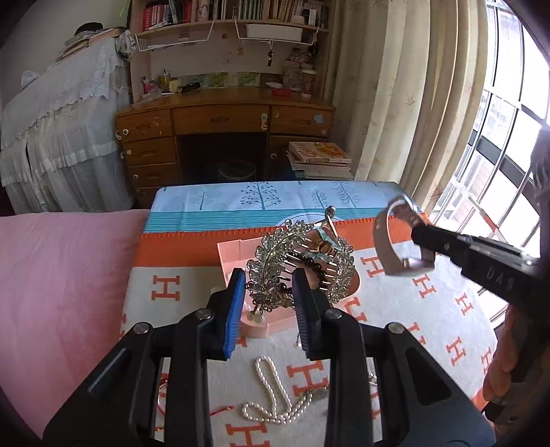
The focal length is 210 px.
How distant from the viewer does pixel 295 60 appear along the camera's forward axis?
114.3cm

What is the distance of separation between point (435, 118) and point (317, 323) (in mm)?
631

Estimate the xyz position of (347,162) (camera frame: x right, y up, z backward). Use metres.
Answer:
(0.349, 0.237, -0.886)

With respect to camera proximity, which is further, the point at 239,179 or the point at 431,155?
the point at 239,179

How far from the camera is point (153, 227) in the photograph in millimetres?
368

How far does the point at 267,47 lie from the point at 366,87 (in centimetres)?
82.4

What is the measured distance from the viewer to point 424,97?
410 mm

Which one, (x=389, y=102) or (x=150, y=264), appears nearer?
(x=150, y=264)

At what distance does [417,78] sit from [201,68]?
132.7 centimetres

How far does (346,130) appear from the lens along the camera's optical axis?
3.166 feet

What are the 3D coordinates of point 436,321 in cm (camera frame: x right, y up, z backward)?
(28.8, -18.3, -24.5)

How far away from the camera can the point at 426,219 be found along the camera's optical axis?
444mm

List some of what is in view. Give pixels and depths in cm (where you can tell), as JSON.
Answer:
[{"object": "pearl necklace", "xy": [272, 395]}, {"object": "sparkling leaf-shaped hair comb", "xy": [275, 261], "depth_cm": 12.9}, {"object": "pink tray", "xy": [229, 254], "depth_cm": 31.3}, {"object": "orange-and-white blanket", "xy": [430, 320], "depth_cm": 24.9}]

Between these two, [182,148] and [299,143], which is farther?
[182,148]

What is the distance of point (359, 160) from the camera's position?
2.941 feet

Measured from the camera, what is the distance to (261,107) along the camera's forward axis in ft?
3.093

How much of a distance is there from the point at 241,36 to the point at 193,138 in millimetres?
701

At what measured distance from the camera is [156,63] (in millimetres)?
1046
